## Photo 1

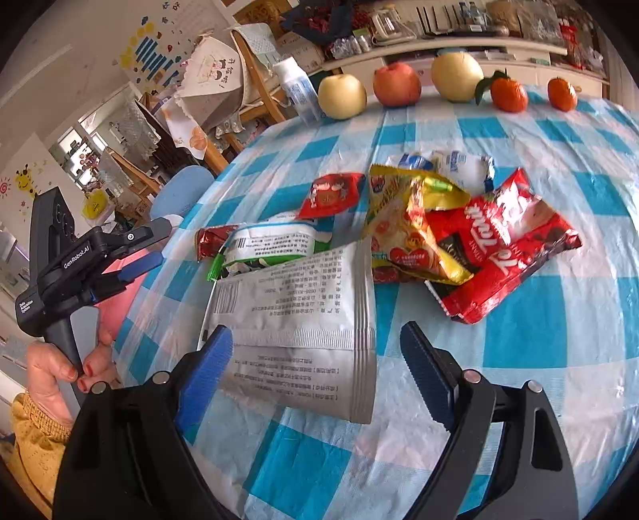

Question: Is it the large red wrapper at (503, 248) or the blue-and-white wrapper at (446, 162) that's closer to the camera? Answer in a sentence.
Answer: When the large red wrapper at (503, 248) and the blue-and-white wrapper at (446, 162) are compared by distance to the camera, the closer is the large red wrapper.

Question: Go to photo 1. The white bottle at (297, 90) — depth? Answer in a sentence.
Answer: Relative to the camera, the white bottle at (297, 90) sits at a depth of 13.6 in.

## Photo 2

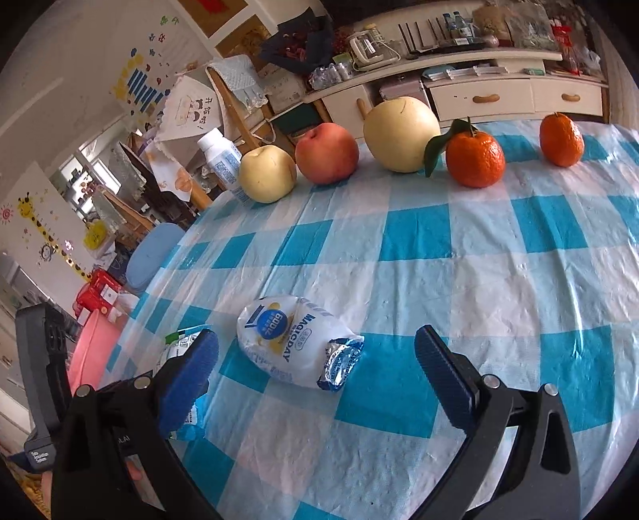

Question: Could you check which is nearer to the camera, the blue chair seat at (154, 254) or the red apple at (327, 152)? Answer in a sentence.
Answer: In this photo, of the blue chair seat at (154, 254) and the red apple at (327, 152), the one closer to the camera is the red apple.

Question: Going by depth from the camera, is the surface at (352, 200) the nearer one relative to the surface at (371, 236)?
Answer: no

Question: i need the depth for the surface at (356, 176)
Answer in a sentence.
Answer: The image puts the surface at (356, 176) at a depth of 10.9 in.

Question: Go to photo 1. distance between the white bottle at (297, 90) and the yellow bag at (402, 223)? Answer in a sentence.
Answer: Going straight from the white bottle at (297, 90) to the yellow bag at (402, 223) covers 14.3 in.

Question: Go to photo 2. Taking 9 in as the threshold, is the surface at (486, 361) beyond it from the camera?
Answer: no

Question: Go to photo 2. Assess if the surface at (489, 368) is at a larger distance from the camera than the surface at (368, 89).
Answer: no

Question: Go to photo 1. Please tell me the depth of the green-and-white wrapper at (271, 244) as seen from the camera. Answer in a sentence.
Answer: As far as I can tell, the green-and-white wrapper at (271, 244) is 6.7 in from the camera.

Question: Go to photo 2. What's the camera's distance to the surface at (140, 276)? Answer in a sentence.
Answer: As far as I can tell, the surface at (140, 276) is 24.4 in from the camera.

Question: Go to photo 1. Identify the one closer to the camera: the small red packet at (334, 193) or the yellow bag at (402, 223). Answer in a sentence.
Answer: Looking at the small red packet at (334, 193) and the yellow bag at (402, 223), the camera sits closer to the yellow bag.

